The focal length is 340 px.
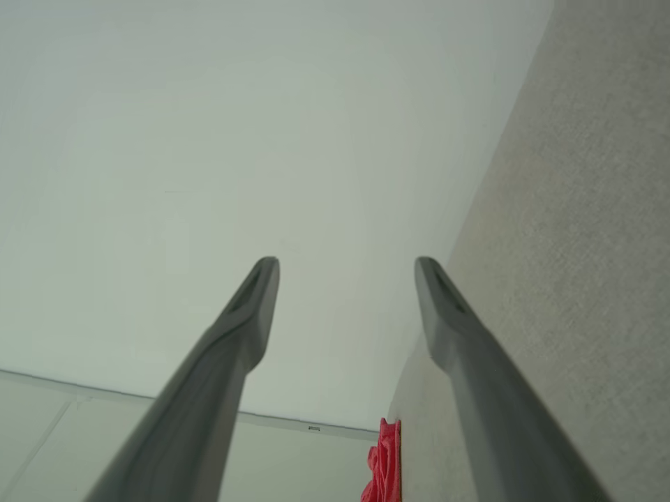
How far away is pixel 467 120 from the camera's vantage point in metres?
0.53

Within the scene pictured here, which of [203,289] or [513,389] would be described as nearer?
[513,389]

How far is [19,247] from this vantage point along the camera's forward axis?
81.0 cm

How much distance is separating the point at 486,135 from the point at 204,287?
2.249 feet

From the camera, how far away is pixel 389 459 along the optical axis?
0.53 meters

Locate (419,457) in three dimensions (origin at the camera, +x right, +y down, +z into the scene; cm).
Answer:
(11.1, 27.1, 44.0)

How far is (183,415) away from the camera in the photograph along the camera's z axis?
63 mm

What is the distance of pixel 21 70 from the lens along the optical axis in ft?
1.85

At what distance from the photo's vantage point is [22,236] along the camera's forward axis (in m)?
0.79

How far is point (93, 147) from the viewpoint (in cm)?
63.8

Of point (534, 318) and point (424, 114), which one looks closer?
point (534, 318)

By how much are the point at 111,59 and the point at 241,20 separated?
0.765 feet

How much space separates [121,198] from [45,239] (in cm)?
26.5

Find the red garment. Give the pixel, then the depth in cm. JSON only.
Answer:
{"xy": [384, 463], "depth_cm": 54.7}

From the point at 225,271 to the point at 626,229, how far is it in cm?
73.9

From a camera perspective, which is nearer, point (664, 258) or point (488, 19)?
point (664, 258)

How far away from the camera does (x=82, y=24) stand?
516 millimetres

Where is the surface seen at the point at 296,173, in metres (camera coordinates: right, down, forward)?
(-0.071, -0.141, 0.623)
